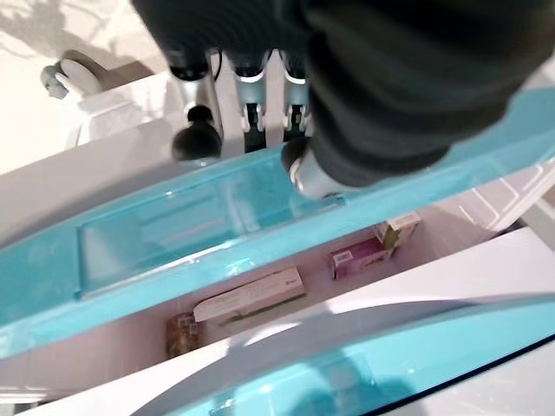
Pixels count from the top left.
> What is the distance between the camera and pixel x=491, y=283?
15.7 cm.
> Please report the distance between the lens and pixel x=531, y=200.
18.3 cm.
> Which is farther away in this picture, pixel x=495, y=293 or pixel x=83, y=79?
Pixel x=83, y=79.
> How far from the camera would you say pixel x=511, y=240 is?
17.0 cm.
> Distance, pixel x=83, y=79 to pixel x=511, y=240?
67.9 cm.
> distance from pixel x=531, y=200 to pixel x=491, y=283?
7.5 cm.
